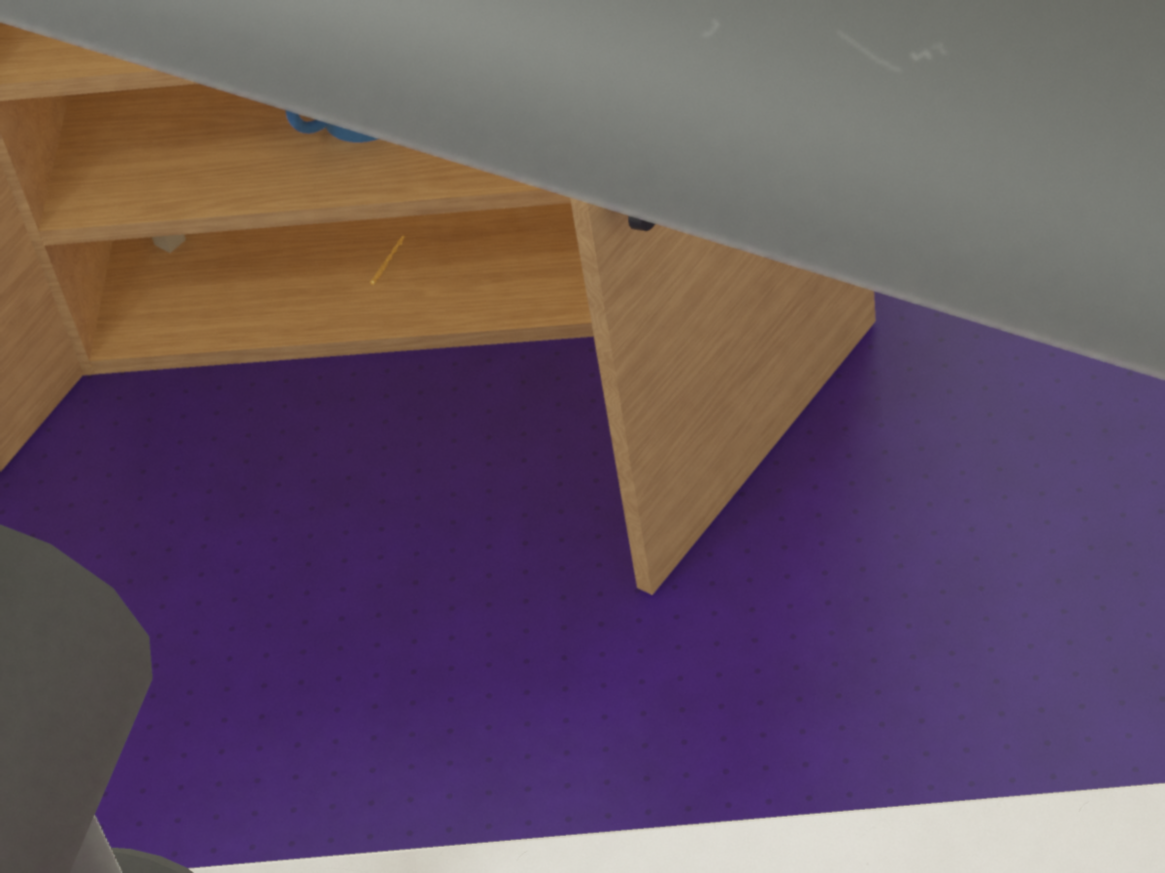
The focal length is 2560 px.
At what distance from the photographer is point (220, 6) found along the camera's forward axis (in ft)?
1.172

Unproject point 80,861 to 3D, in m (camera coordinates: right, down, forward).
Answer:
(-0.129, 0.110, 0.660)

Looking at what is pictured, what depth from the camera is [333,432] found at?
2.120 m

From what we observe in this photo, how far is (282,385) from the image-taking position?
7.094 feet

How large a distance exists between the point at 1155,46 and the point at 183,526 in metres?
1.782

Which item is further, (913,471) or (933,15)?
(913,471)

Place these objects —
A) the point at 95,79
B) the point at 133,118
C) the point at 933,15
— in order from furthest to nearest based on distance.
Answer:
1. the point at 133,118
2. the point at 95,79
3. the point at 933,15

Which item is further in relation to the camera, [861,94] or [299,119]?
[299,119]

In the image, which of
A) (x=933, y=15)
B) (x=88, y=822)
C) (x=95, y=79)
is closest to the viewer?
(x=933, y=15)

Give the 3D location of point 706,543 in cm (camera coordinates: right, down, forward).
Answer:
(9.6, 8.3, 199.3)

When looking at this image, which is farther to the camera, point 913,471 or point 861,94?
point 913,471

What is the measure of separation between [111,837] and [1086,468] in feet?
2.607

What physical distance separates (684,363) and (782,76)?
1517 millimetres

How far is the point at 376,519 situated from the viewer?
2.051m

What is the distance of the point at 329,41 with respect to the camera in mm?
356

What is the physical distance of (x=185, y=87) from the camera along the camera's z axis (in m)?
2.169

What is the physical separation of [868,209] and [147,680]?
1.203 ft

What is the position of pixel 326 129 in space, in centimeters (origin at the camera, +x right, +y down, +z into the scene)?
(-21.1, -25.3, 211.1)

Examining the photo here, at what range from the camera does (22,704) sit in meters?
0.618

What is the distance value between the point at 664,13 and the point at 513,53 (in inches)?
0.87

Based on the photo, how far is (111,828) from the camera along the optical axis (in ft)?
6.182

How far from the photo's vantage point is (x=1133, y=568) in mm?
1927
